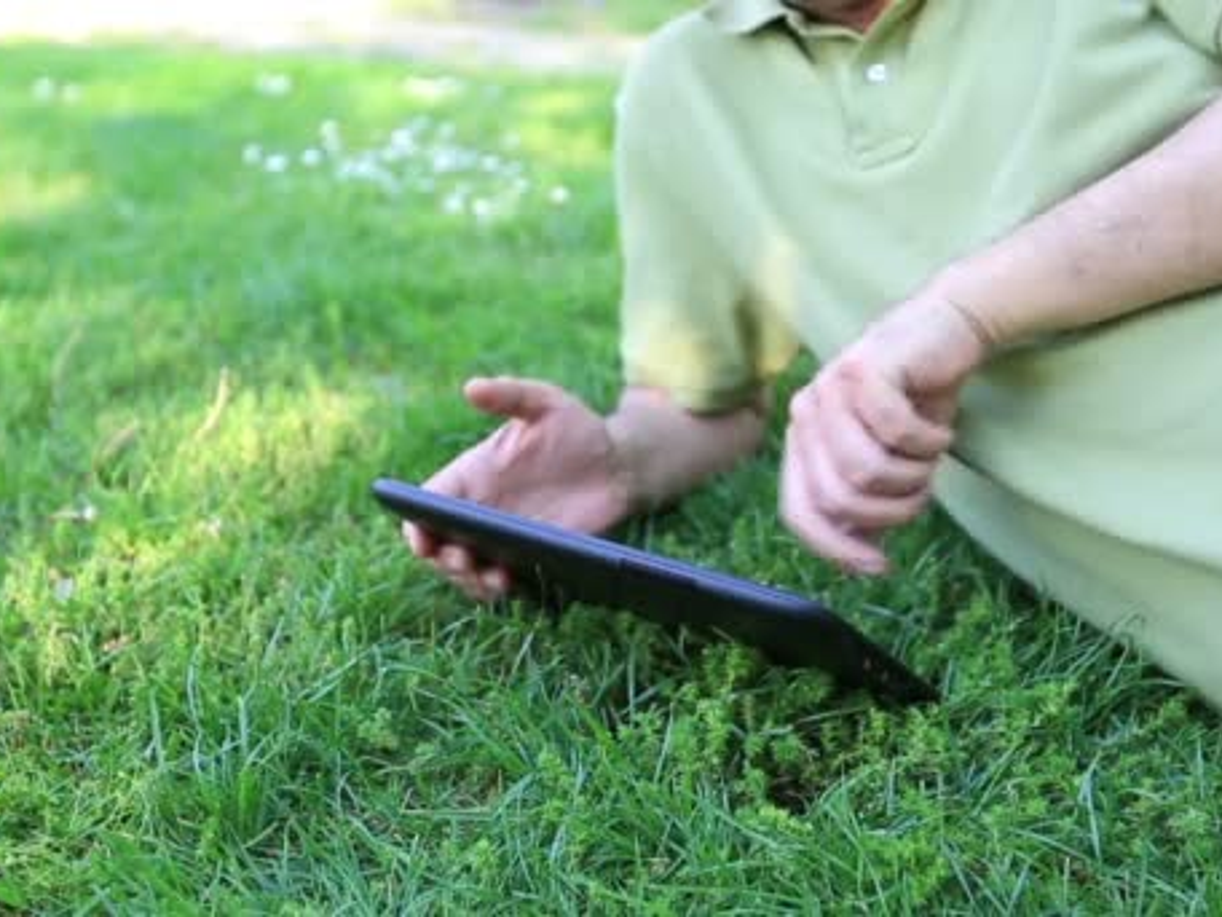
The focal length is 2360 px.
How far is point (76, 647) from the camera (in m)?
1.067
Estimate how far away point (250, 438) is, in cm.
130.0
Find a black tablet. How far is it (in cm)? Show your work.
Pixel: (657, 591)
Endpoints: (373, 494), (931, 687)
Apparent size = sqrt((931 - 373)^2 + (687 - 494)^2) = 590 px
Physical size: about 24.5 cm
Distance = focal length * physical size / apparent size = 2360 * 24.5 / 590 = 98.0 cm
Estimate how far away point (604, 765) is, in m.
0.968
